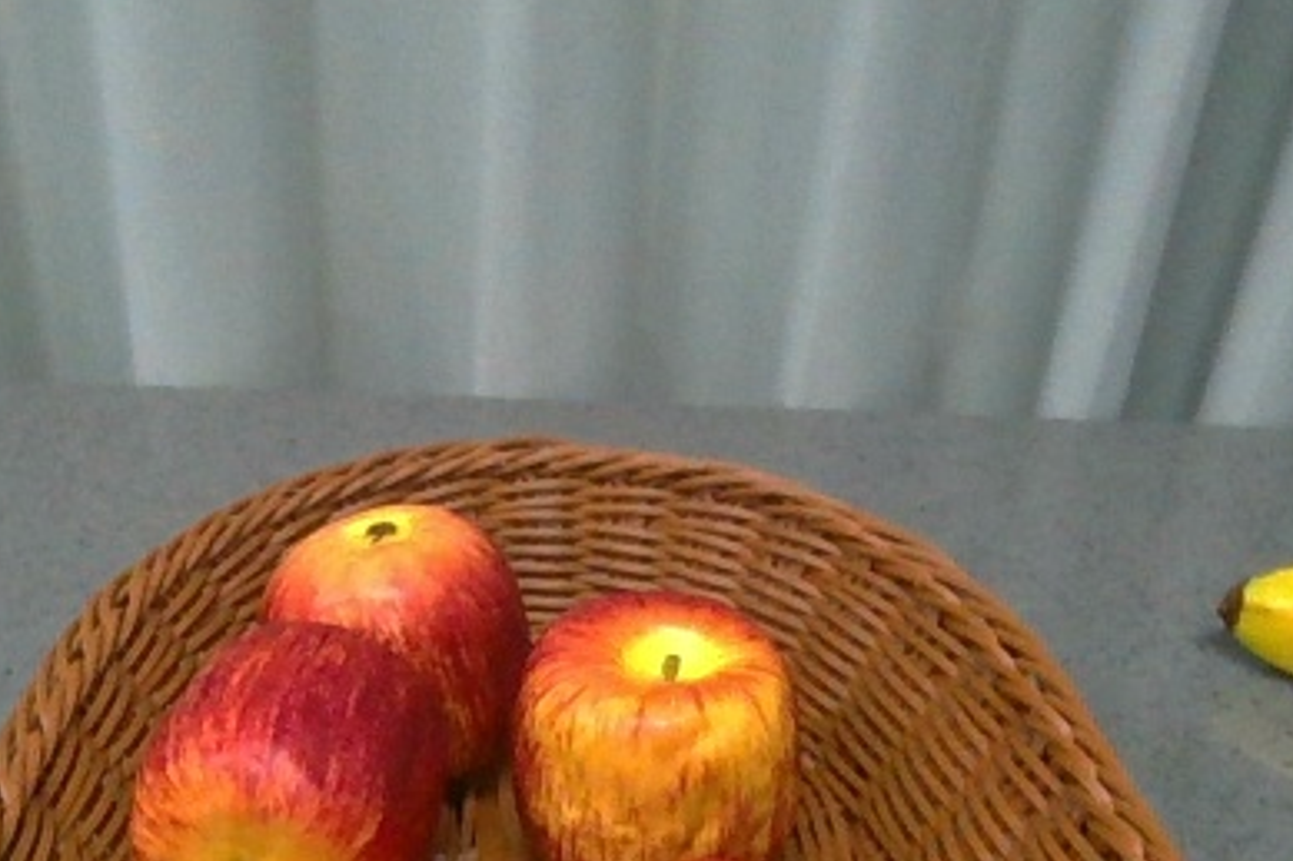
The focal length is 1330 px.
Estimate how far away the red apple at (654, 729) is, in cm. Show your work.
Physical size ≈ 6.2 cm
Edge pixels: (513, 744), (791, 716)
Apparent size = sqrt((791 - 513)^2 + (744 - 716)^2) = 279 px
Depth = focal length * physical size / apparent size = 1330 * 6.2 / 279 = 29.6 cm
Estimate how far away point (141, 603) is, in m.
0.34
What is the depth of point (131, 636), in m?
0.33
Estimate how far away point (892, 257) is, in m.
0.58
